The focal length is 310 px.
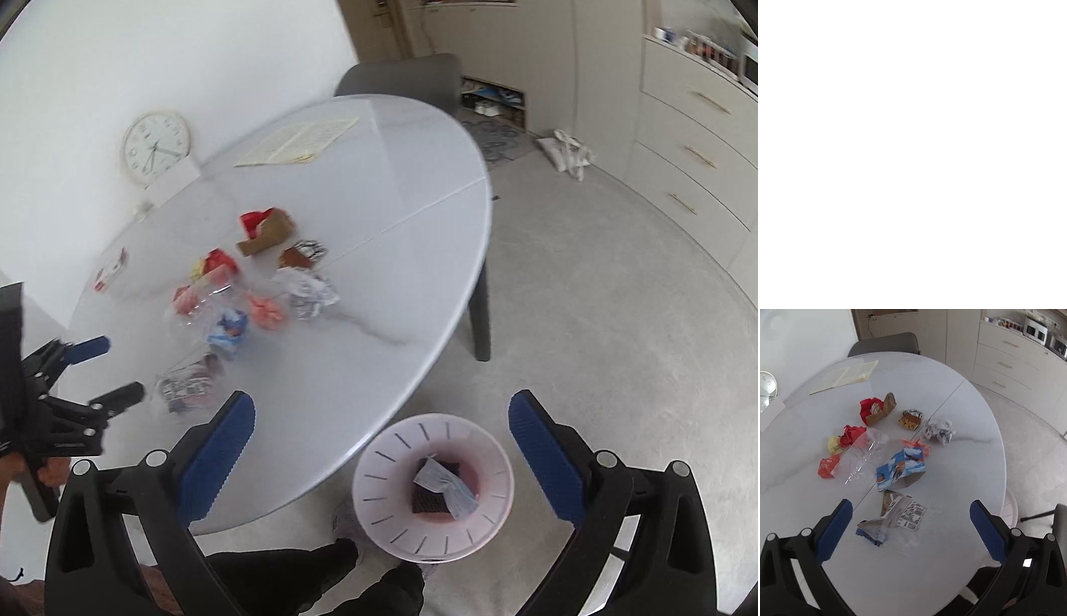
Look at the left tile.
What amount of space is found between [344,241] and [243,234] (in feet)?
0.709

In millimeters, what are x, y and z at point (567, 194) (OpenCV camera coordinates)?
(1001, -598, 1345)

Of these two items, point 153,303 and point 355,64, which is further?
point 355,64

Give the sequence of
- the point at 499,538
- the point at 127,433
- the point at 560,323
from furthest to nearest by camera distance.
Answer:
the point at 560,323, the point at 499,538, the point at 127,433

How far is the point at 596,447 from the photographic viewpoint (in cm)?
74.4

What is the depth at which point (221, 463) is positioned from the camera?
0.267 feet

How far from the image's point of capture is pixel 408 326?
0.320m

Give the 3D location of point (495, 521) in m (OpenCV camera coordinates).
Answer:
(0.178, 0.326, 0.368)

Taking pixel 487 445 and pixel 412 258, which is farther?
pixel 487 445

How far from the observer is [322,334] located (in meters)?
0.343

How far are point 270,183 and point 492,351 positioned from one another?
873 mm

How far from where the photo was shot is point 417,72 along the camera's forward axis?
0.715 m

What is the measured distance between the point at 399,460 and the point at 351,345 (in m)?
0.358

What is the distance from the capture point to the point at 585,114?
1.196 m

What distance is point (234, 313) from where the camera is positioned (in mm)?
329

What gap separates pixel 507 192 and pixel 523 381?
101.9 centimetres

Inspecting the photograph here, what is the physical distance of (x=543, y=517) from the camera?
683 mm

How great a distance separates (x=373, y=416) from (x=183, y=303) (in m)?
0.356

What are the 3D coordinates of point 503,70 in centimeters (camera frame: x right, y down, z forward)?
(81.3, -156.8, 147.5)

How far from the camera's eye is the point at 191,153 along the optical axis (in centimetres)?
79.0

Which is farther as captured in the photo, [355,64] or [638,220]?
[638,220]

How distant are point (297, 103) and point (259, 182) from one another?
20.00 inches

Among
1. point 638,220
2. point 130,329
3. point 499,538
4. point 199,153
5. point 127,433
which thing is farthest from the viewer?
point 638,220
